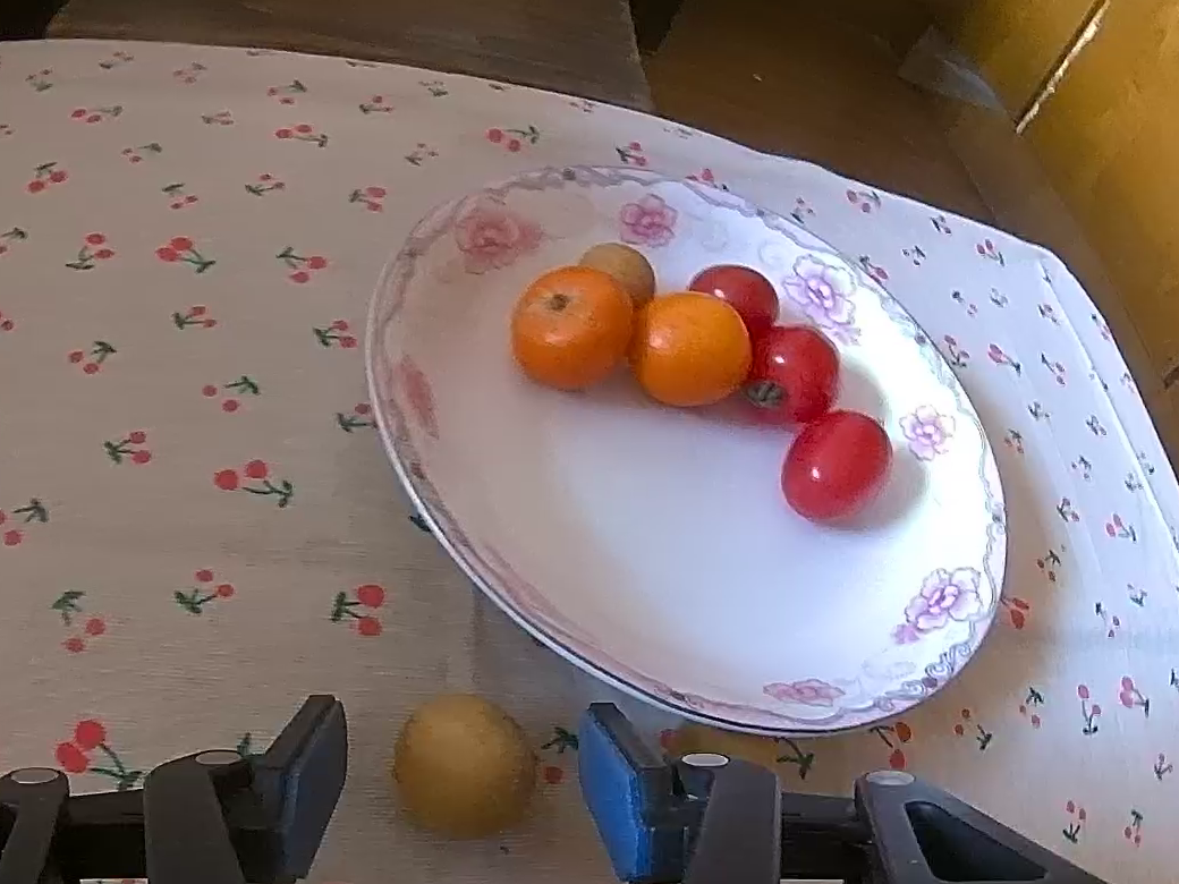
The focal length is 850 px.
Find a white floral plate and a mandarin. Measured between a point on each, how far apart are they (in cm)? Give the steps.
White floral plate: pixel (633, 529), depth ≈ 21.7 cm
Mandarin: pixel (689, 345), depth ≈ 22.0 cm
Offset across the image ≈ 5.3 cm
Depth offset = 22.0 − 21.7 = 0.3 cm
Straight-line distance = √(offset across the image² + depth offset²) = √(5.3² + 0.3²) = 5.3 cm
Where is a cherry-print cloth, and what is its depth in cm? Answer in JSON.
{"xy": [9, 462], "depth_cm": 19.0}
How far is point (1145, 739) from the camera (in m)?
0.23
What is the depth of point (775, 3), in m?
1.05
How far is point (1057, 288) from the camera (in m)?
0.35
